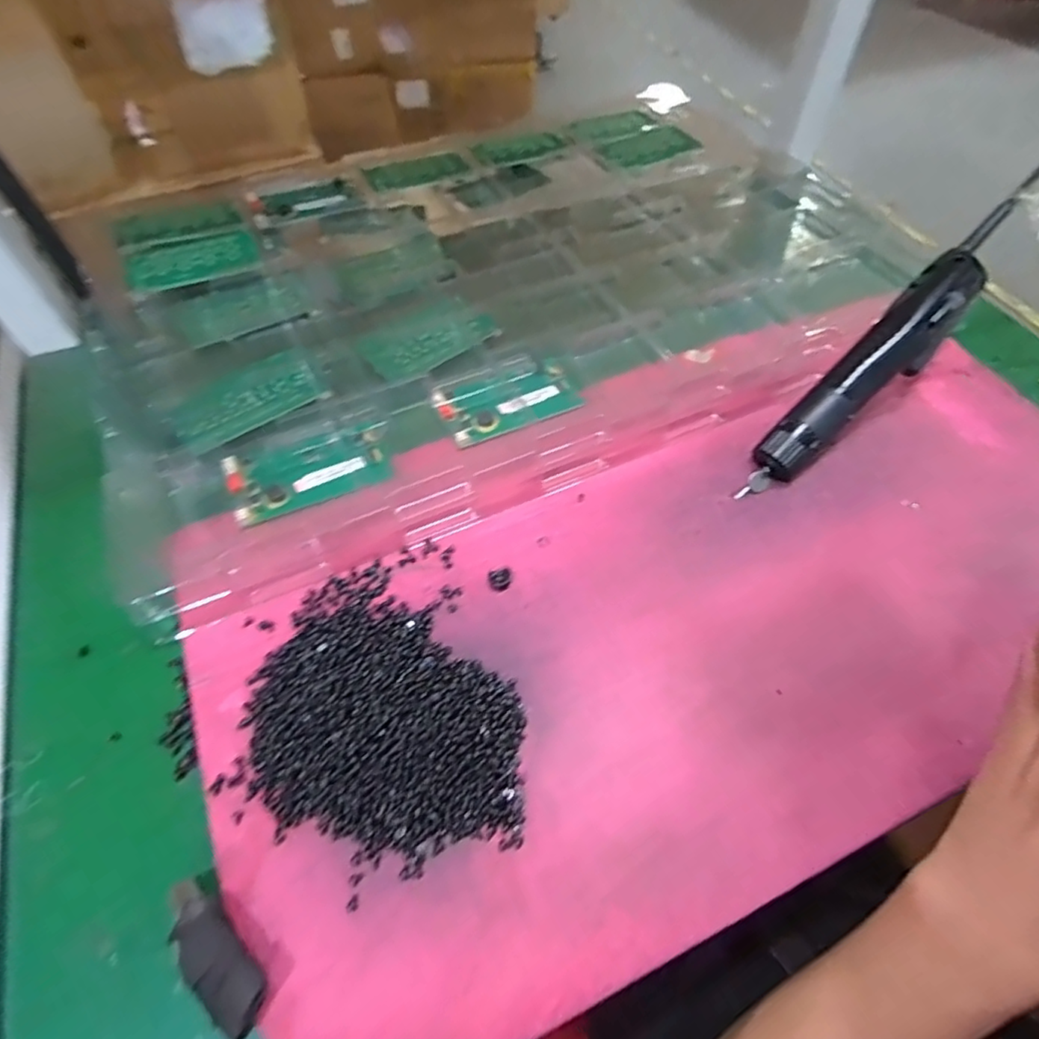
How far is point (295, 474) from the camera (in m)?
0.417
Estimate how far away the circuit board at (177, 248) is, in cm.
53.8
